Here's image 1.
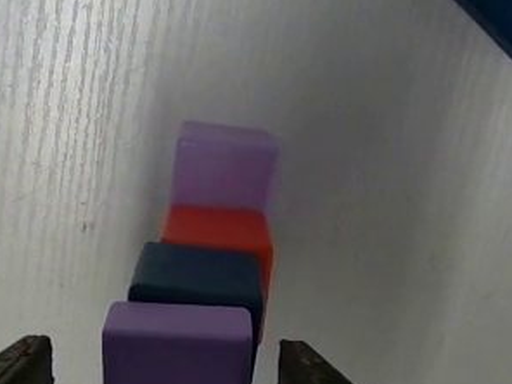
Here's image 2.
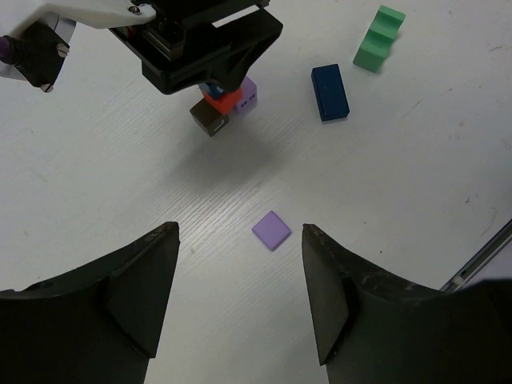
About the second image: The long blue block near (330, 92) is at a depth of 13.6 in.
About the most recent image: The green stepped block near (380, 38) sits 13.5 in from the camera.
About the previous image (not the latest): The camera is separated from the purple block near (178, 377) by 5.3 in.
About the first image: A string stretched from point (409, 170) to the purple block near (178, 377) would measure 5.1 in.
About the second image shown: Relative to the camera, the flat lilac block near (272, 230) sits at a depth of 12.9 in.
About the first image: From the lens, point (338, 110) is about 9.0 in away.
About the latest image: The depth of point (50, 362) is 2.4 in.
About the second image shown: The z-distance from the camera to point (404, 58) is 14.3 in.
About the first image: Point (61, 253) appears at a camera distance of 9.2 in.
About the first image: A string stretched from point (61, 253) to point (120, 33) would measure 3.0 in.
